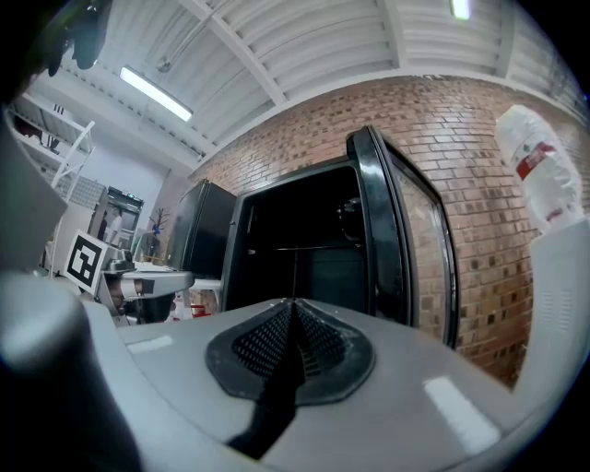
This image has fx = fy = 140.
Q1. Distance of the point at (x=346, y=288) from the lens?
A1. 46.2 centimeters from the camera.

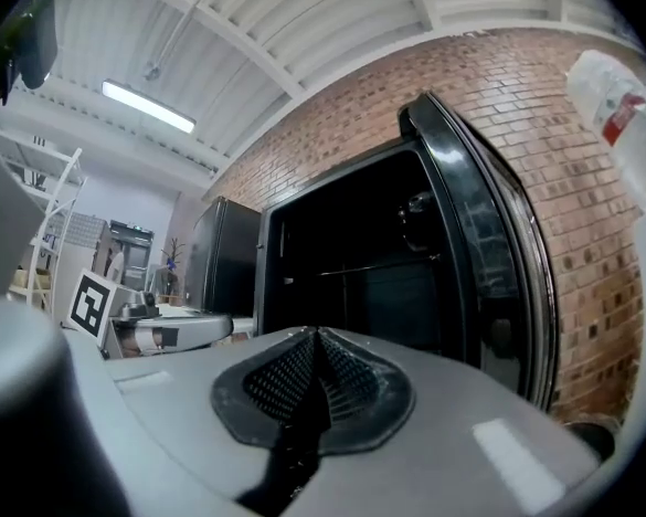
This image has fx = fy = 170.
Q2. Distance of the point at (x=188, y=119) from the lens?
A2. 108.6 centimeters from the camera.

